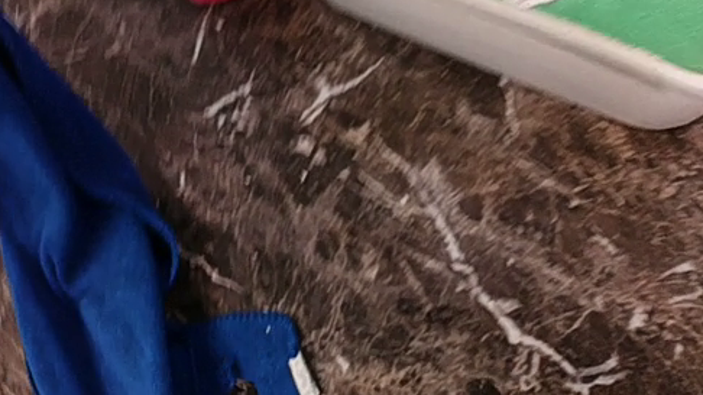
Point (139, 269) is 24 millimetres above the tabletop.
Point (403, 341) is 0 millimetres above the tabletop.
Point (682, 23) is 80 millimetres above the tabletop.
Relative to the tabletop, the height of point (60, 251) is 41 millimetres.
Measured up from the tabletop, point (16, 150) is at 90 millimetres.
